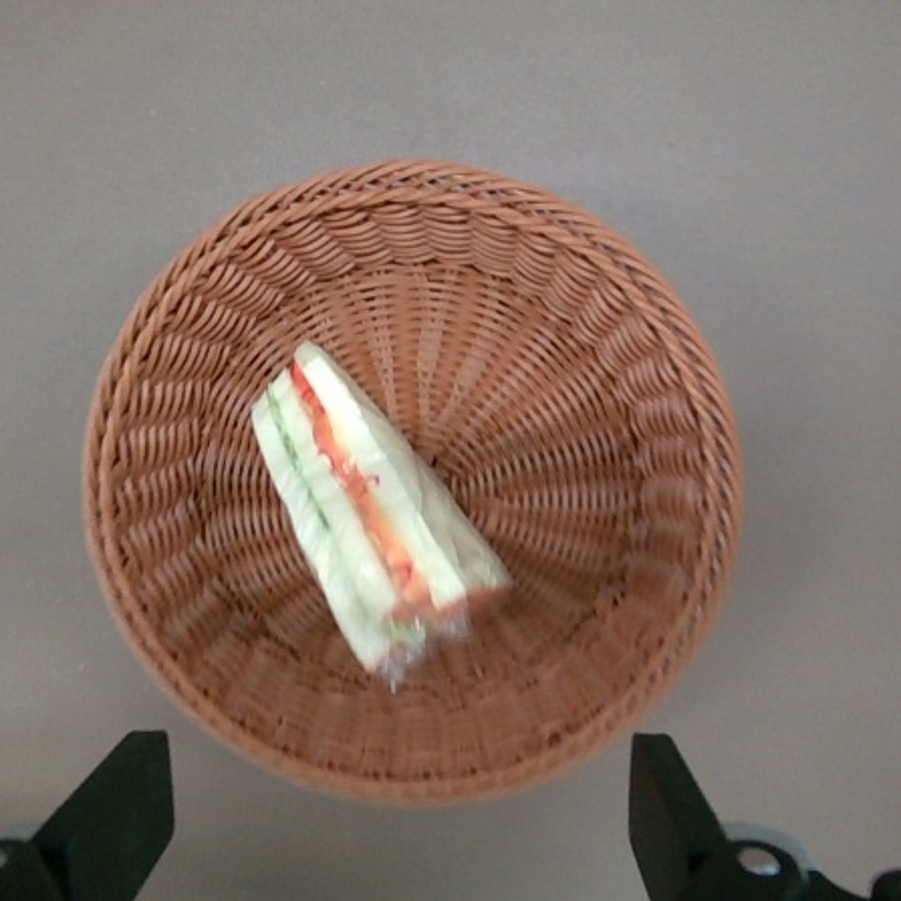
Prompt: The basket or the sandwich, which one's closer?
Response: the sandwich

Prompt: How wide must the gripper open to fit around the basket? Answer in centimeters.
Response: 28.9cm

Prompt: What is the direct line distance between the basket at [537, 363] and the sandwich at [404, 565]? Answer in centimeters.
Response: 13.9cm

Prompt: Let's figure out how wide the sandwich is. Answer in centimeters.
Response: 5.9cm

